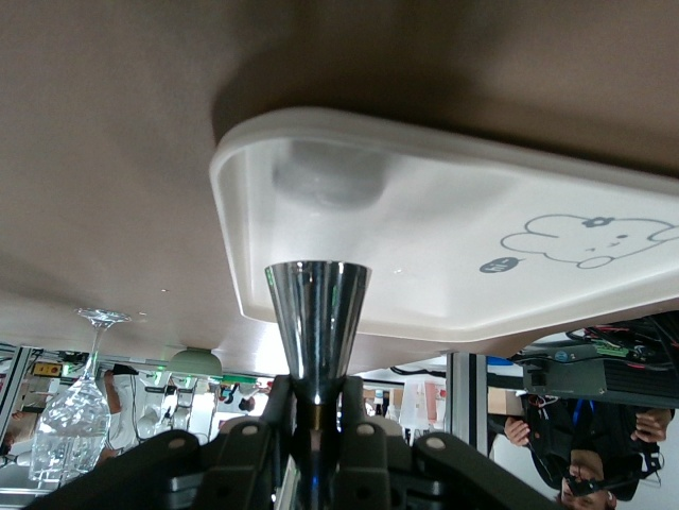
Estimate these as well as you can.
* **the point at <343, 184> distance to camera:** 0.153 m
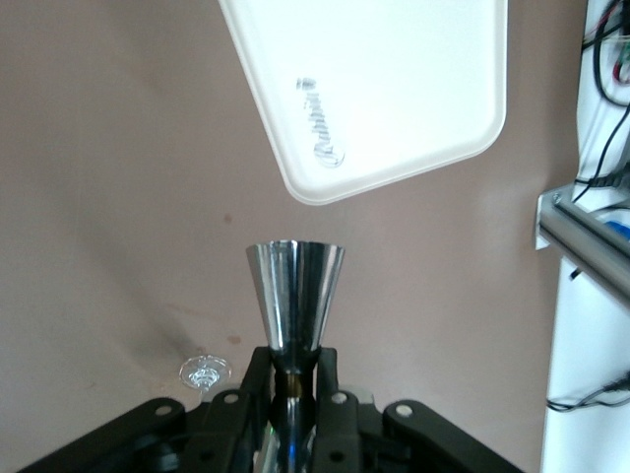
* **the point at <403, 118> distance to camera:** 0.361 m
